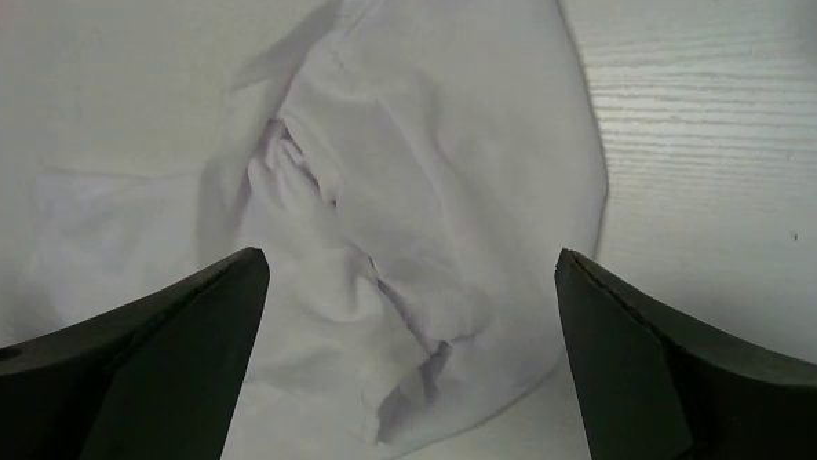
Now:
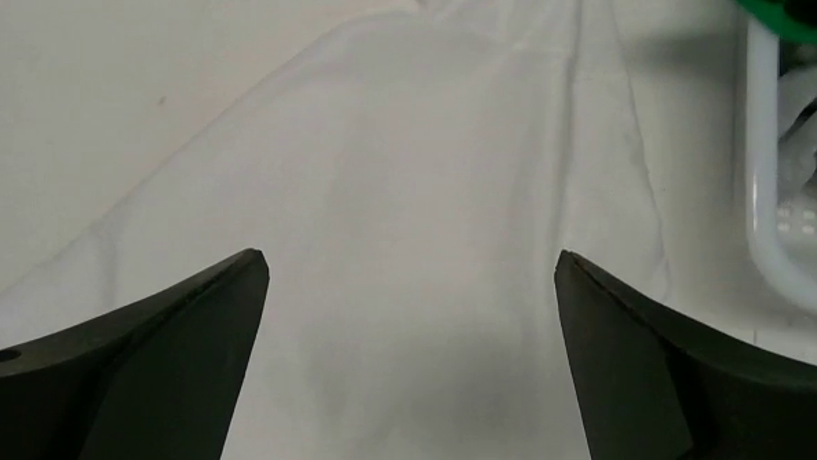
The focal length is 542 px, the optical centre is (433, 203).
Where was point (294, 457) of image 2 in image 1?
[311, 255]
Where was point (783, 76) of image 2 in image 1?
out of view
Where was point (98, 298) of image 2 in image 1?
[162, 96]
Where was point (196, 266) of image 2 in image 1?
[234, 58]
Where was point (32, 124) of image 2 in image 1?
out of view
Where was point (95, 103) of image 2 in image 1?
out of view
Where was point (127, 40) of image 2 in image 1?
out of view
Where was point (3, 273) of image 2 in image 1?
[102, 78]
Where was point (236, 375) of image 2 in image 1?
on the gripper
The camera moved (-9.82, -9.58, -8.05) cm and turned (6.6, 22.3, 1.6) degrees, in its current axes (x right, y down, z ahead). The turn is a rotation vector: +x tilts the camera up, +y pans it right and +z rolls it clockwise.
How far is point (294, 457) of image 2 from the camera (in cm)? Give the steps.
Same point in image 1: (311, 255)
Lens distortion: small
Corrected for the turn = (311, 255) rotated by (-6.6, -22.3, -1.6) degrees = (51, 344)
Parallax in x = 51 - 294 = -243 px
Pixels from centre = 51 - 433 = -382 px
Depth = (focal length * move right - pixels from centre * move ahead) / parallax = (542 * (-9.82) - (-382) * (-8.05)) / (-243) = (-5322.44 - 3075.1) / (-243) = -8397.54 / (-243) = 34.6 cm
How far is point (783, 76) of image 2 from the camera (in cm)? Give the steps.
Same point in image 1: out of view, so can't triangulate
Estimated depth ≈ 26.7 cm
